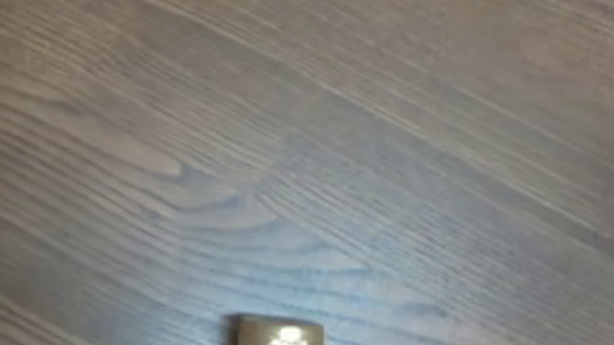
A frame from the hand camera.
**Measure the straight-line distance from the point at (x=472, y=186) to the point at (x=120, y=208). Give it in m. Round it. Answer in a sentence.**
A straight line from the point at (x=472, y=186) to the point at (x=120, y=208) would be 0.22 meters long.

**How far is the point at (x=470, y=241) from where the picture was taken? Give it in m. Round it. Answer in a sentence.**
The z-distance from the camera to the point at (x=470, y=241) is 0.51 meters.

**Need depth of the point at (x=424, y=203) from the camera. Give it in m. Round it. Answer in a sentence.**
From the viewpoint of this photo, the point at (x=424, y=203) is 0.51 meters away.

